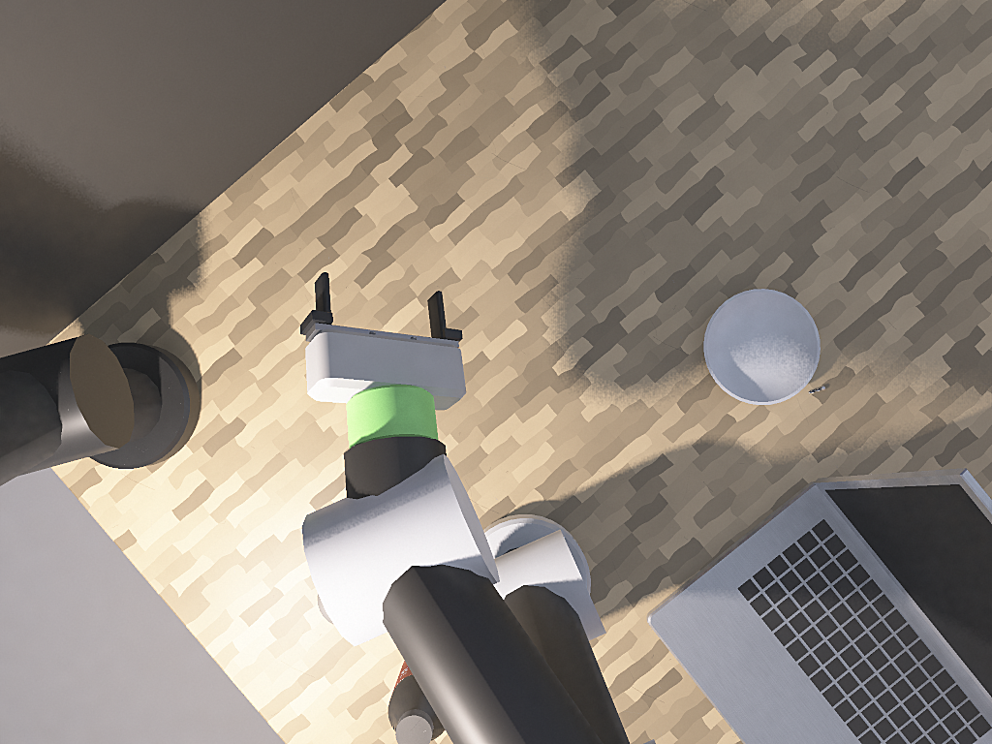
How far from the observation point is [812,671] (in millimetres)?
803

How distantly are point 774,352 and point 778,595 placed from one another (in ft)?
0.798

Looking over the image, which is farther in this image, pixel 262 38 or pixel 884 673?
pixel 884 673

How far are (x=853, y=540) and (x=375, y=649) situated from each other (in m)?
0.493

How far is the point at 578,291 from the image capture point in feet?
2.716

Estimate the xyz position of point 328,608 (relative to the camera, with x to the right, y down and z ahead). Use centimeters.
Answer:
(-10.7, 15.1, 51.6)

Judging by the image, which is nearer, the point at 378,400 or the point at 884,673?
the point at 378,400

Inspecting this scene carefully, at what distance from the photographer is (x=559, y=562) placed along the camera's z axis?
0.675m

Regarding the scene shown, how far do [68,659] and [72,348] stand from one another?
1140 millimetres

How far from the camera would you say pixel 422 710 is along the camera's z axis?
0.678m

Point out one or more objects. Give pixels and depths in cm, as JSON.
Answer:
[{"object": "laptop", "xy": [849, 615], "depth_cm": 80.4}]

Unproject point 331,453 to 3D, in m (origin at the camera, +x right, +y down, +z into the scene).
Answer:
(-0.168, 0.084, 0.825)

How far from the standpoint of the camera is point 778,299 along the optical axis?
0.808 m

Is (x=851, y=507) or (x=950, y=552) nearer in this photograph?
(x=950, y=552)

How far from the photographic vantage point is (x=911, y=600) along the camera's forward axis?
2.629 feet

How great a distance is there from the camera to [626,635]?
2.683 ft

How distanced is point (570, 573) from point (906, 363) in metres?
0.427

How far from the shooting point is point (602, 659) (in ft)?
2.681
